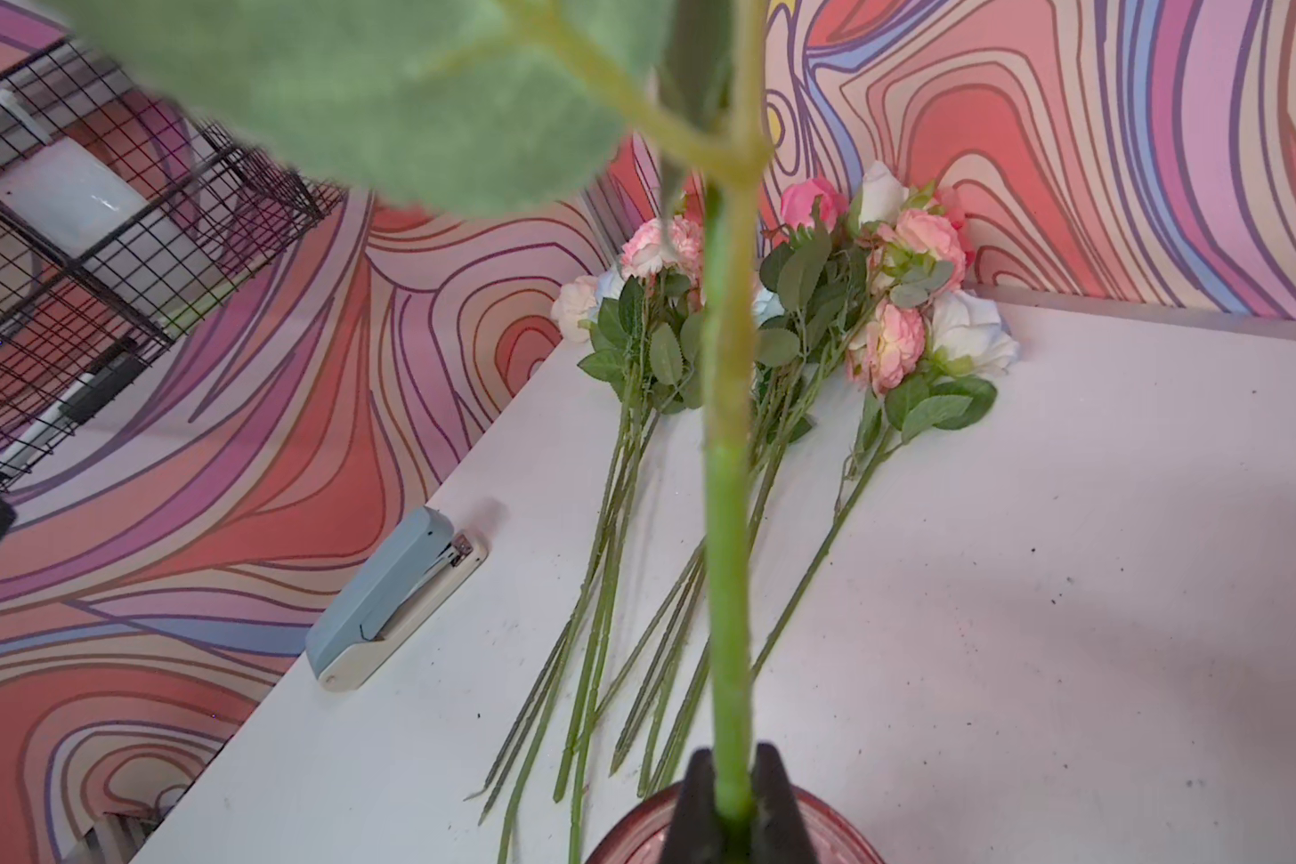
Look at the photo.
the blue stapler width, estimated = 0.064 meters
